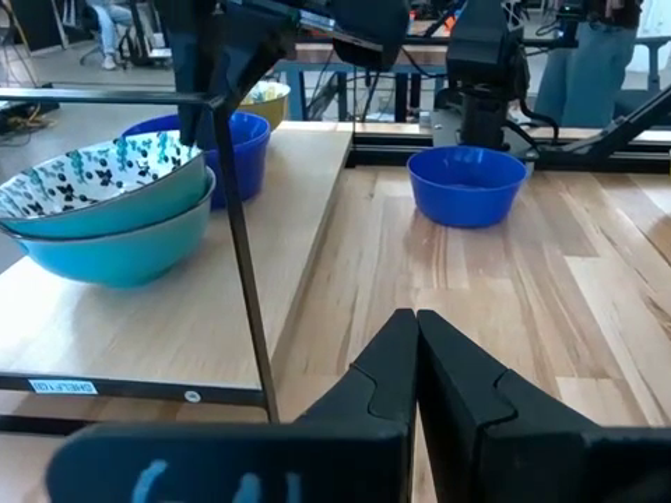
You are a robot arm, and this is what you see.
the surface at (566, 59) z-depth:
156.9 centimeters
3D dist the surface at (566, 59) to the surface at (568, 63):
1.9 centimeters
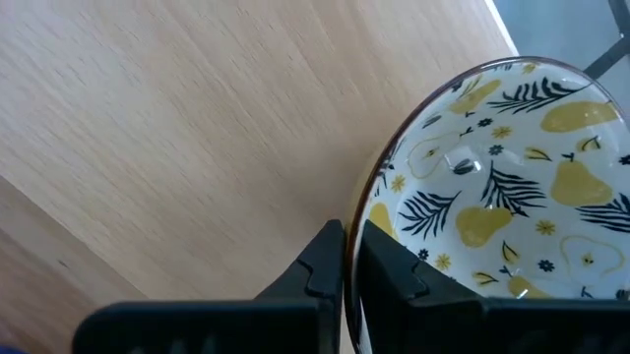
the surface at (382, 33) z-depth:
14.4 centimeters
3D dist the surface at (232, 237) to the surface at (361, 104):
8.3 centimeters
